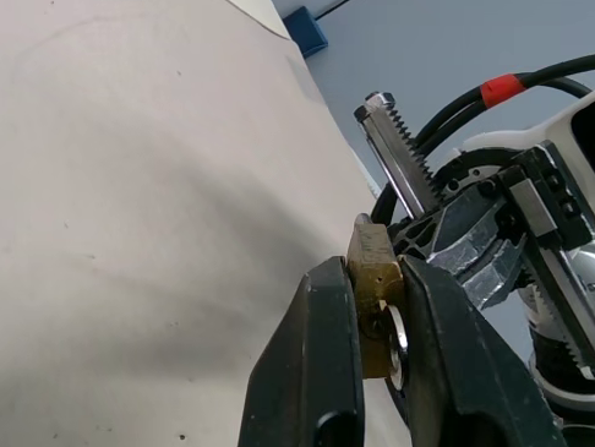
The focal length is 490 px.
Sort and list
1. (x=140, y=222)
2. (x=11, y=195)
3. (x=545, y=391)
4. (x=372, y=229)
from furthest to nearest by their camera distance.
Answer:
(x=545, y=391), (x=140, y=222), (x=11, y=195), (x=372, y=229)

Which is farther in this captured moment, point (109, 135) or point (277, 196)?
point (277, 196)

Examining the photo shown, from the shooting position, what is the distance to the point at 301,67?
0.583 metres

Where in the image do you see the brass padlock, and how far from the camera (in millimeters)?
(374, 282), 92 millimeters

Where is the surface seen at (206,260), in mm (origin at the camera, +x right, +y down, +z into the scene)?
(-36, 15, 196)

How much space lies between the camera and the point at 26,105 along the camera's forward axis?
5.89 inches

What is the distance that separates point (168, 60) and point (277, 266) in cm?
12.2

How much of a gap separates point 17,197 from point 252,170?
0.170m

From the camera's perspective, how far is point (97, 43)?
0.204 metres

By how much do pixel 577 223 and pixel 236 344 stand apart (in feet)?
0.420

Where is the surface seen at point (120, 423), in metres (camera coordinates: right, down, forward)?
(-0.045, 0.051, 0.123)

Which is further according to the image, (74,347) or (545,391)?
(545,391)

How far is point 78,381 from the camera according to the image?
11.8 centimetres

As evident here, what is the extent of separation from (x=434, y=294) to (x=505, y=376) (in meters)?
0.019

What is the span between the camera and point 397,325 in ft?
0.279

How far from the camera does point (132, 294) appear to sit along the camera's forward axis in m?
0.149

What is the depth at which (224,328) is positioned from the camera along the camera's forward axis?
18.5cm

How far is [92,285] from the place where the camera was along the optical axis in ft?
0.449
